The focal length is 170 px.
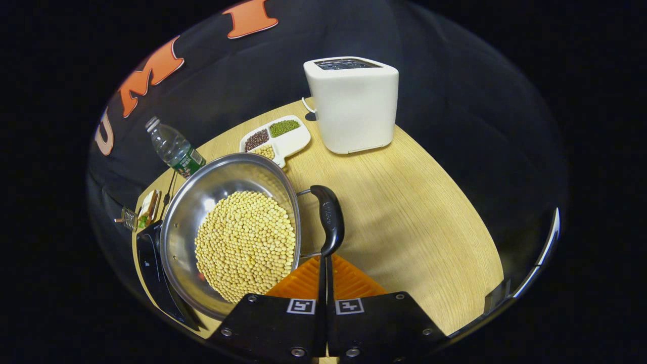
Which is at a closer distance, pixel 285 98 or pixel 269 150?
pixel 269 150

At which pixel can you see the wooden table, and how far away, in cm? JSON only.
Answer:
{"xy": [414, 217], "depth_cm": 18.4}

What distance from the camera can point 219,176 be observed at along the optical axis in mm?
234

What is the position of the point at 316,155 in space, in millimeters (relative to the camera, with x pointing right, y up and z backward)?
(-14, 62, -281)

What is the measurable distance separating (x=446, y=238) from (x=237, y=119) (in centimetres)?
67.3

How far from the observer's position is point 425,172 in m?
0.218

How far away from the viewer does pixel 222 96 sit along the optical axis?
0.383 meters

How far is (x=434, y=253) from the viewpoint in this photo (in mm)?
150

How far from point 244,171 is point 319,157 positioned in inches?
5.03

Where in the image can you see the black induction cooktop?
(150, 268)

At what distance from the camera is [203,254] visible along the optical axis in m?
0.195

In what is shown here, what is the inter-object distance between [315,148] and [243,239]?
214 mm

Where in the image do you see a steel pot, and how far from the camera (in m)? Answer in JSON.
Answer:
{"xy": [202, 202], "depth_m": 0.237}

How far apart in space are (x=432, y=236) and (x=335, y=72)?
0.252m

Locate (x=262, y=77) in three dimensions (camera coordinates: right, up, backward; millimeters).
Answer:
(-202, 401, -386)

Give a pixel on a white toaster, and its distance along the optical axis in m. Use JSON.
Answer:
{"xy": [354, 103], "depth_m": 0.176}

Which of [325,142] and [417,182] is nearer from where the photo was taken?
[417,182]

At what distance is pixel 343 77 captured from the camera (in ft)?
0.469

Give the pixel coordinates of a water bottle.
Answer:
(175, 149)

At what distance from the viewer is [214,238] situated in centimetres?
20.9

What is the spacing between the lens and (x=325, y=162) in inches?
10.53

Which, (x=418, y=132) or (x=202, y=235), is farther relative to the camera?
(x=418, y=132)
